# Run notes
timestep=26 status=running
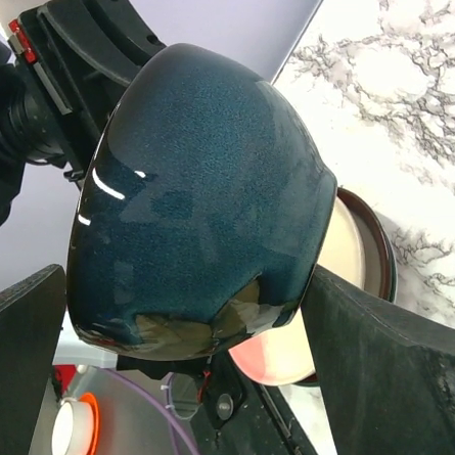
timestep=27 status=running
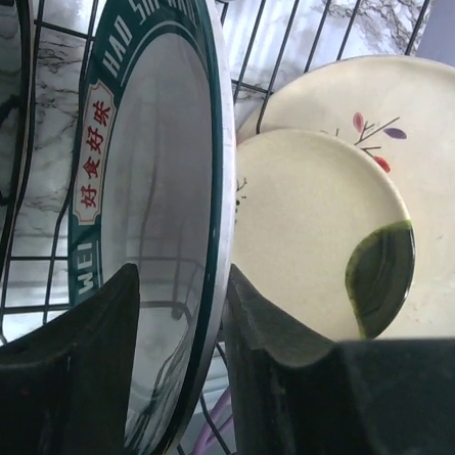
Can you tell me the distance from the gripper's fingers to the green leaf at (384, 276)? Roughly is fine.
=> 143 millimeters
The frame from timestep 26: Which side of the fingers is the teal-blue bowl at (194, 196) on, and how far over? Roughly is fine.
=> right: 5 millimeters
